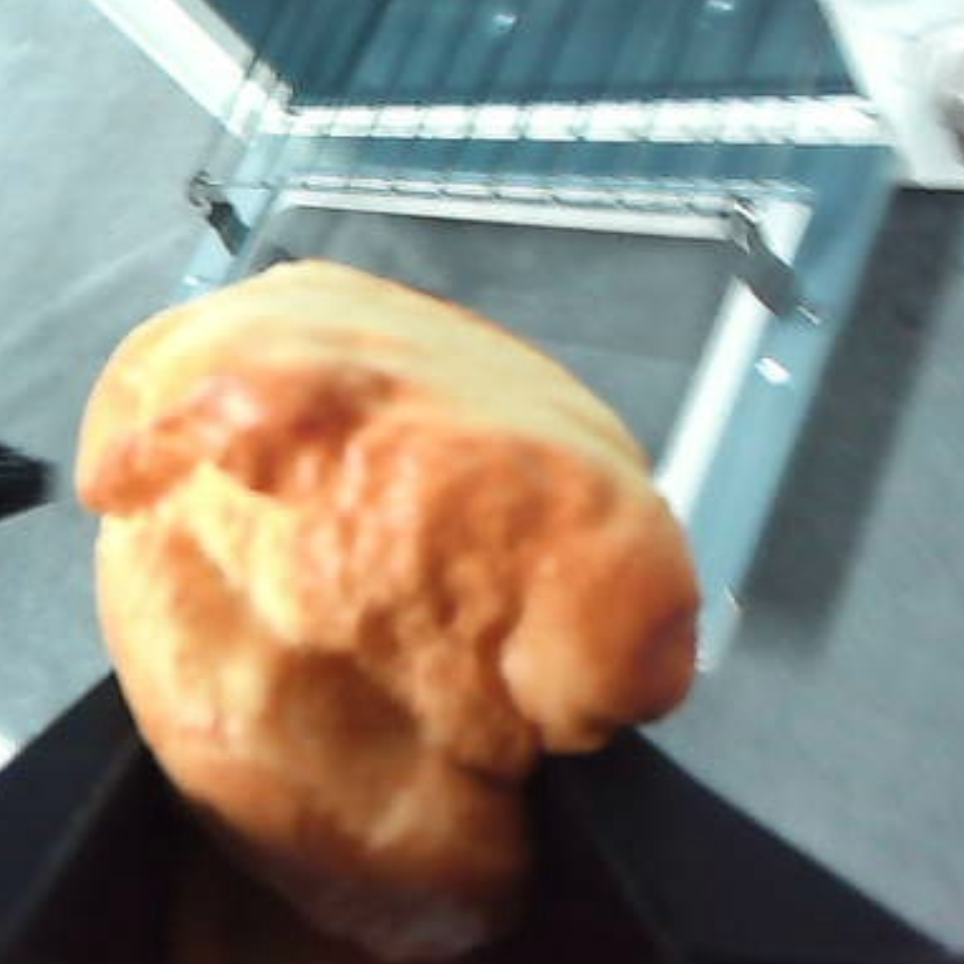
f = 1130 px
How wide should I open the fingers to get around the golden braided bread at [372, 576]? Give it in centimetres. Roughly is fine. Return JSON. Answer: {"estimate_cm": 5}
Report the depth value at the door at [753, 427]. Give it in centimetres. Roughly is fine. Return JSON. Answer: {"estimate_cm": 32}
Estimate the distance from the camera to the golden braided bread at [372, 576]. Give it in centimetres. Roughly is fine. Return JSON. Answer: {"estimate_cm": 8}
